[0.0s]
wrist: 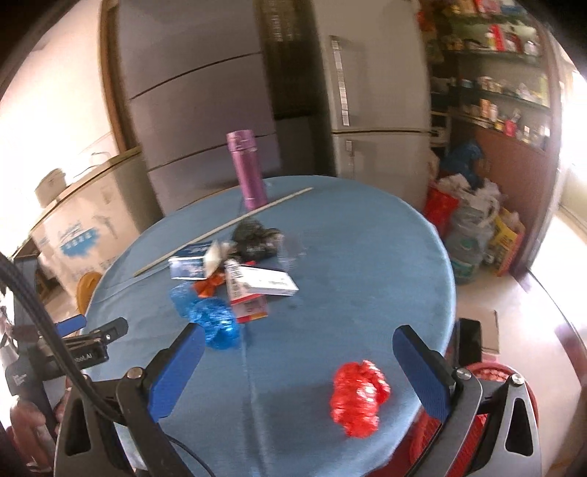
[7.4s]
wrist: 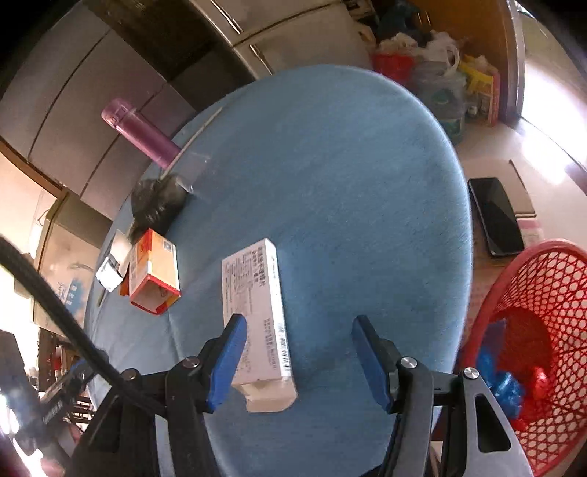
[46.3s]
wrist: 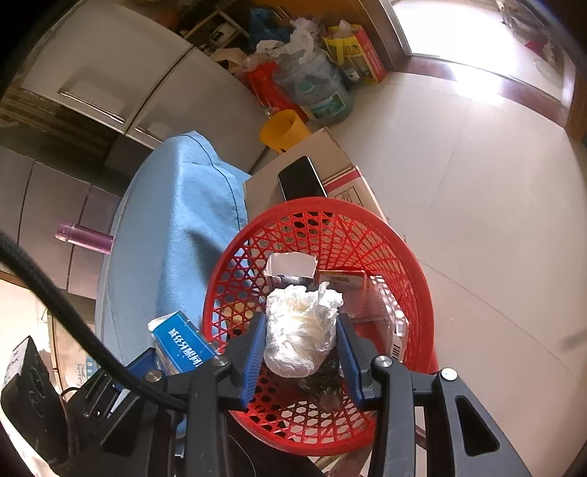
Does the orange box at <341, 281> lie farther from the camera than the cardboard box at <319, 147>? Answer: No
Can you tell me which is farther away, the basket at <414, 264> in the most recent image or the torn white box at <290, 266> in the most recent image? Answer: The torn white box
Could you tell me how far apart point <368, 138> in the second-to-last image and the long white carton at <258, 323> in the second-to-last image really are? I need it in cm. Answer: Approximately 19.0 cm
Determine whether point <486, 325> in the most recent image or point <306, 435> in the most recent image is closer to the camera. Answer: Point <306, 435> in the most recent image
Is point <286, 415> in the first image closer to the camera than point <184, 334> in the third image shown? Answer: No
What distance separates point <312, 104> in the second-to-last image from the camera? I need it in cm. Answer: Approximately 26.5 cm
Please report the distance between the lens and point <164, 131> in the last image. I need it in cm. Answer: Approximately 74.6 cm
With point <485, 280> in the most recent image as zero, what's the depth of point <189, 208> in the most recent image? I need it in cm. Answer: Approximately -18.4 cm
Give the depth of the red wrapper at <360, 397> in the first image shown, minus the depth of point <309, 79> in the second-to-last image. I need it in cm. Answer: -14.0 cm
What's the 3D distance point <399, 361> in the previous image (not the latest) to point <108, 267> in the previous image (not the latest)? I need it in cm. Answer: Approximately 34.7 cm
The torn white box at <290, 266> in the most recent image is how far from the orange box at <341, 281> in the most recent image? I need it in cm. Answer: Approximately 5.8 cm
